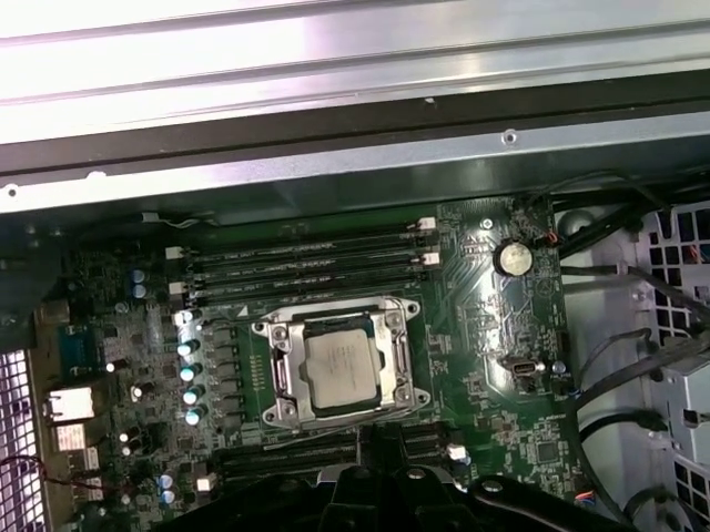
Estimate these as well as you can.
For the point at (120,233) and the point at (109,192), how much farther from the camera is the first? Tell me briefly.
Roughly 12.6 centimetres.

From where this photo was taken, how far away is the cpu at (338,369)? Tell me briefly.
Estimated at 26.3 centimetres.

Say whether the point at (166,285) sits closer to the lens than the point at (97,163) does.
nope

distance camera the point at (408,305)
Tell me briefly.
Estimated at 27.2 centimetres.

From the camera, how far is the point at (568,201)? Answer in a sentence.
Its depth is about 29.2 centimetres.

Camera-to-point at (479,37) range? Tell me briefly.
Approximately 29.0 centimetres.

